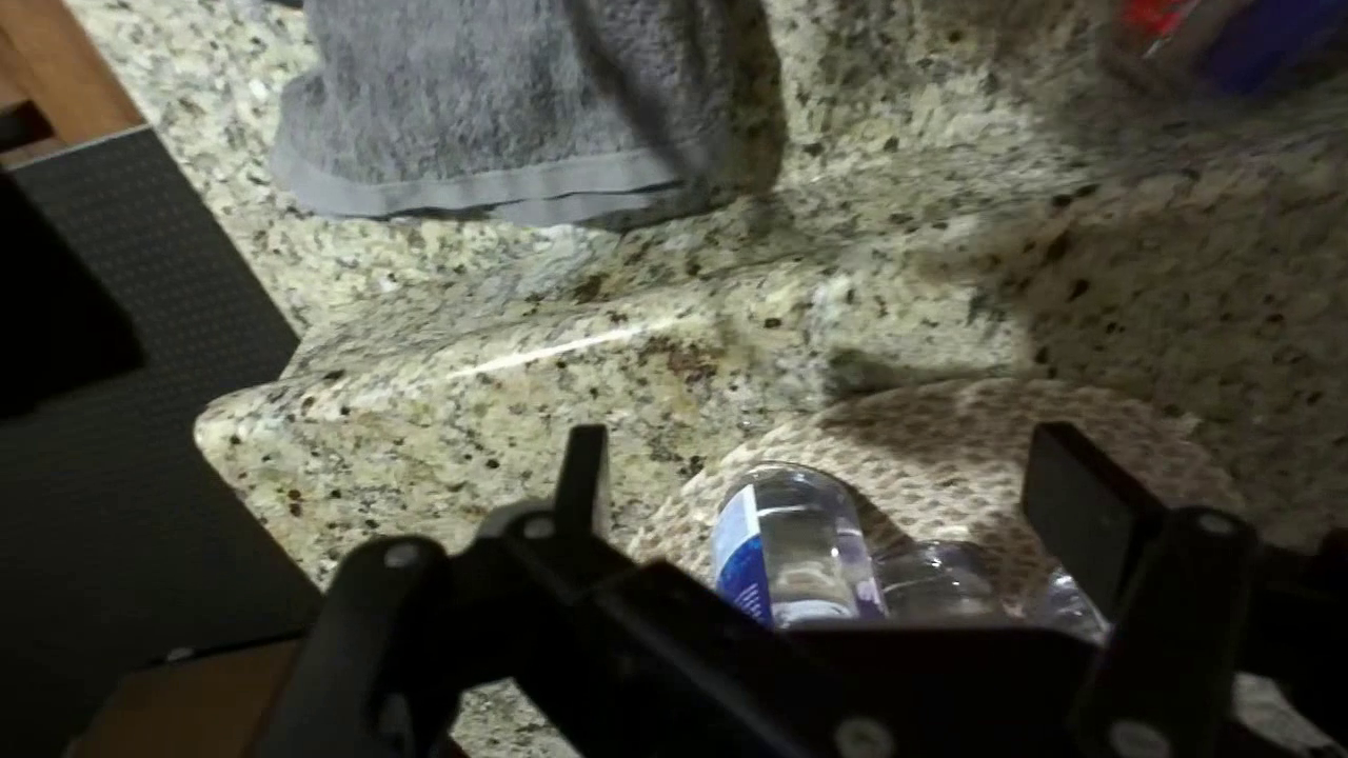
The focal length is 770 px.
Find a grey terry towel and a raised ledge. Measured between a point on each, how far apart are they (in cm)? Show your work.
Grey terry towel: pixel (506, 117), depth ≈ 30.3 cm
Raised ledge: pixel (674, 370), depth ≈ 35.0 cm
Gap in the image plane ≈ 11.8 cm
Depth gap = 35.0 - 30.3 = 4.7 cm
Distance = sqrt(gap in the image plane^2 + depth gap^2) = sqrt(11.8^2 + 4.7^2) = 12.7 cm
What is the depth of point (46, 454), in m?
1.616
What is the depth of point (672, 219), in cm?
42.7
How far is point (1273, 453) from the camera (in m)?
0.389
